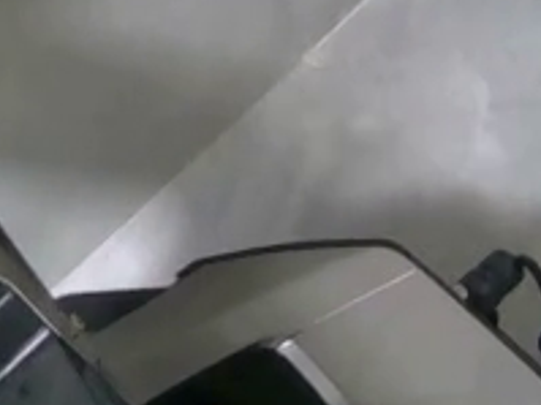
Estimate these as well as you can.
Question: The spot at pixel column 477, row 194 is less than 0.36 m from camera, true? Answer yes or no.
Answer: no

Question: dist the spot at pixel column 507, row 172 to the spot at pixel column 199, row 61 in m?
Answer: ~0.311 m

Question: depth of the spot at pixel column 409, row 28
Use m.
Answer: ~0.925 m

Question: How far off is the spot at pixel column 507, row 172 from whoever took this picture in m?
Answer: ~0.828 m

